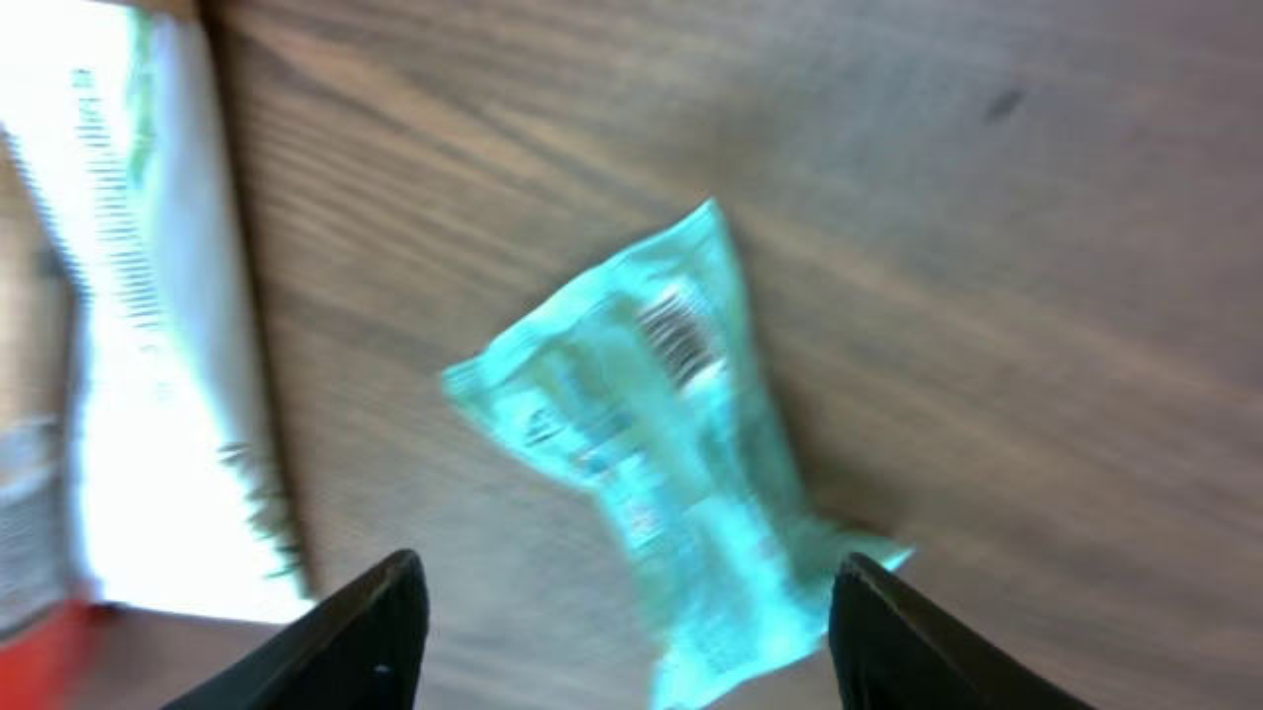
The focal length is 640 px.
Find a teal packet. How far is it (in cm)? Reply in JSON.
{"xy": [616, 391], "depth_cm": 17.3}
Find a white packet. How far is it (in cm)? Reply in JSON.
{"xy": [107, 81], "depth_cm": 14.7}
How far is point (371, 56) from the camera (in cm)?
17.7
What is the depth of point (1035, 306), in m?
0.17
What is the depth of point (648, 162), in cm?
17.4
